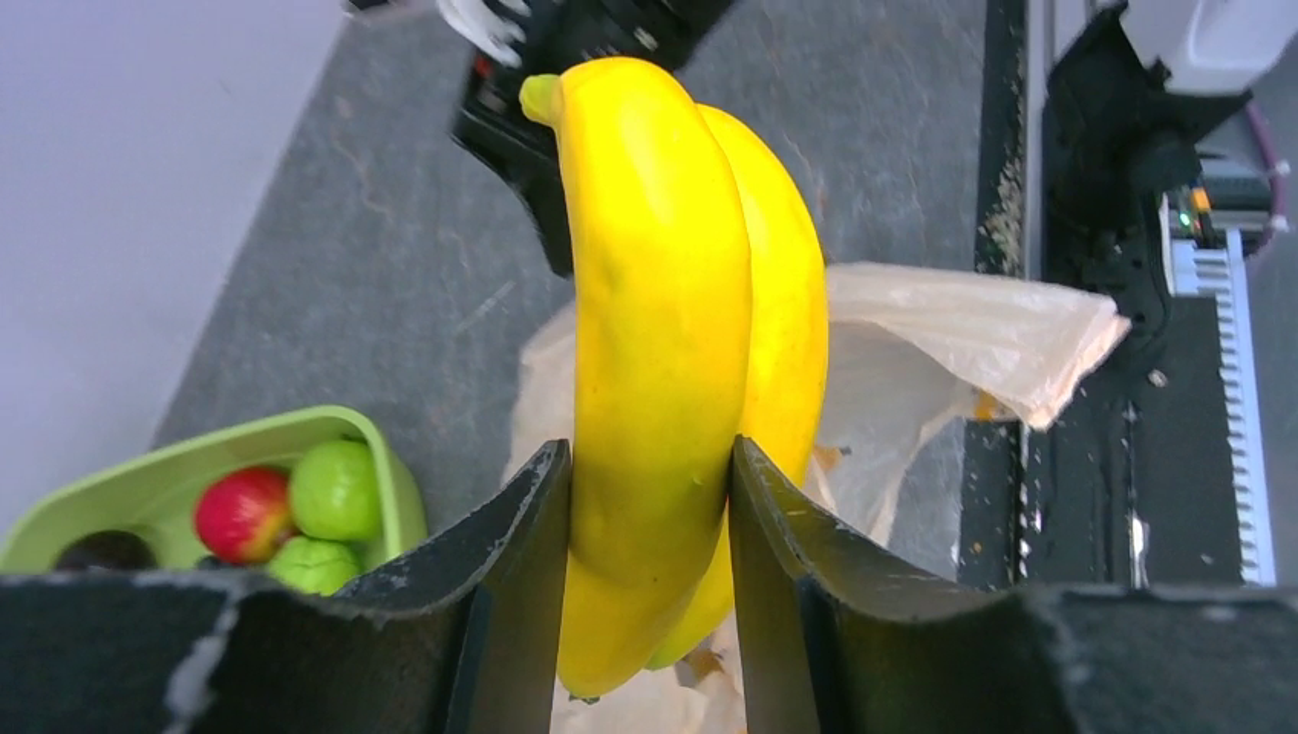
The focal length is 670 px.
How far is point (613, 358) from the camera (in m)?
0.12
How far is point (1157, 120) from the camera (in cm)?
34.3
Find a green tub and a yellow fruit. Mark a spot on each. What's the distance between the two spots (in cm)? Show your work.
Green tub: pixel (136, 497), depth ≈ 53.8 cm
Yellow fruit: pixel (651, 190), depth ≈ 12.0 cm
Difference in the image plane ≈ 44.9 cm
Depth difference = 53.8 − 12.0 = 41.8 cm
Distance = √(difference in the image plane² + depth difference²) = √(44.9² + 41.8²) = 61.3 cm
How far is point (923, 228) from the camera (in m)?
0.50
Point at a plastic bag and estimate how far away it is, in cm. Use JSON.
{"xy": [957, 344], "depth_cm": 27.7}
